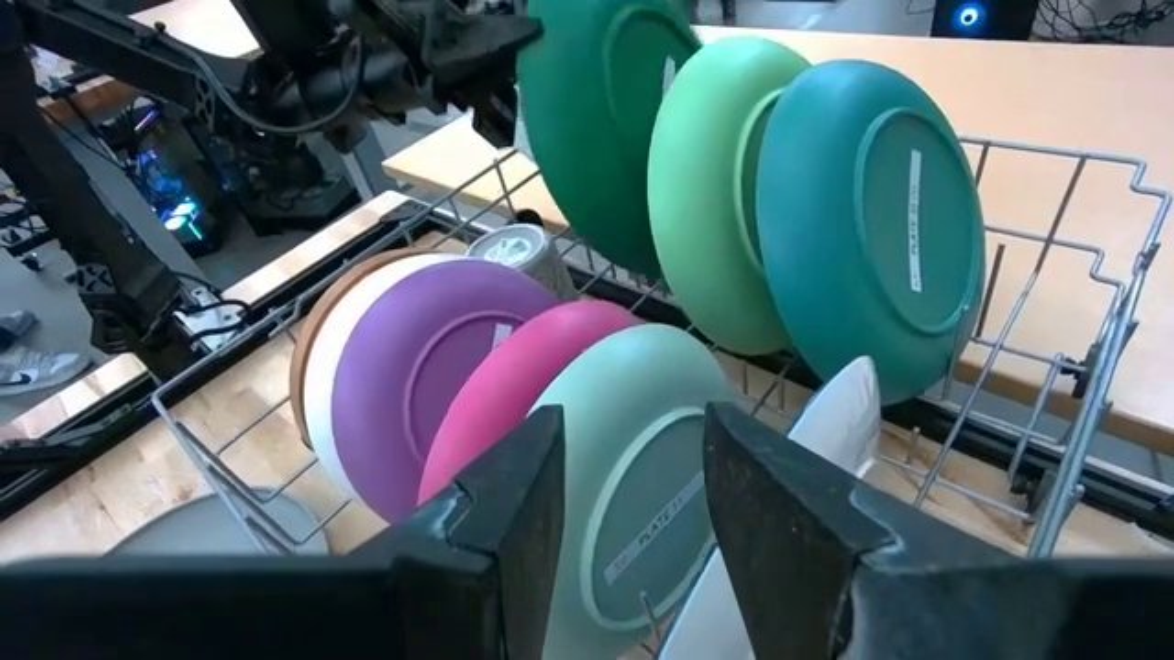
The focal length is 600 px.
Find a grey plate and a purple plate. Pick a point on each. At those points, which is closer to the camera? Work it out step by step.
Grey plate: at (197, 528), depth ≈ 55.6 cm
Purple plate: at (459, 305), depth ≈ 38.1 cm
Depths: 38.1 < 55.6
Closer to the camera: purple plate
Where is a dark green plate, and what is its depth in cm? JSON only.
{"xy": [609, 54], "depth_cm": 42.2}
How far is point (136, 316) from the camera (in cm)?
63.6
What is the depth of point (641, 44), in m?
0.445
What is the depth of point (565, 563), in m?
0.262
